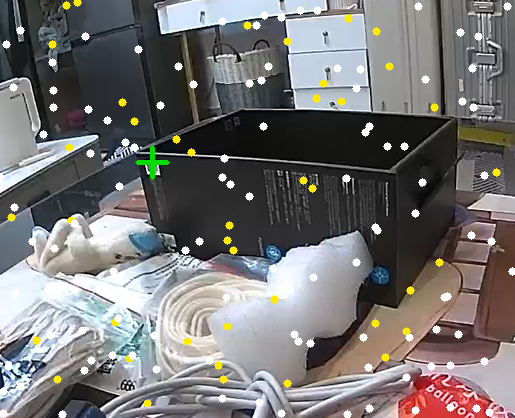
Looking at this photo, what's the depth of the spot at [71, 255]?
Approximately 30.1 cm.
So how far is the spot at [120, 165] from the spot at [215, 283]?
Approximately 39.8 cm.
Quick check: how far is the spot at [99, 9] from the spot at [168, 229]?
Approximately 238.1 cm.
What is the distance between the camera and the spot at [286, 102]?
Approximately 229.4 cm.
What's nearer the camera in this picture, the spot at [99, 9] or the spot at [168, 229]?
The spot at [168, 229].
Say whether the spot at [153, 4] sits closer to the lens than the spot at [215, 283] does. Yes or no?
No.
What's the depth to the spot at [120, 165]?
Approximately 60.3 cm.
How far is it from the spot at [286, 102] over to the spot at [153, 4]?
Approximately 86.7 cm.
